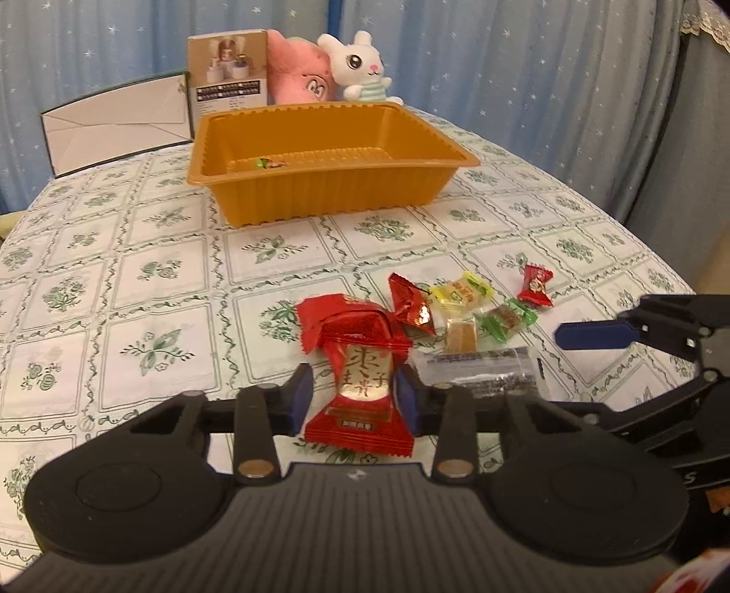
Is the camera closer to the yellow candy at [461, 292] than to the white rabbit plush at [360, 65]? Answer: yes
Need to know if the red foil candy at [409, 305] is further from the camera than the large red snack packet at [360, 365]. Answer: yes
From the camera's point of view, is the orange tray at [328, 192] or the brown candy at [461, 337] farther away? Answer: the orange tray
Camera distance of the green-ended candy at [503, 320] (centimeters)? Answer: about 21.7 cm
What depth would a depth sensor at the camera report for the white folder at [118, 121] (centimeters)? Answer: about 40.3 cm
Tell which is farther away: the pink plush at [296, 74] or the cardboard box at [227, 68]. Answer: the pink plush
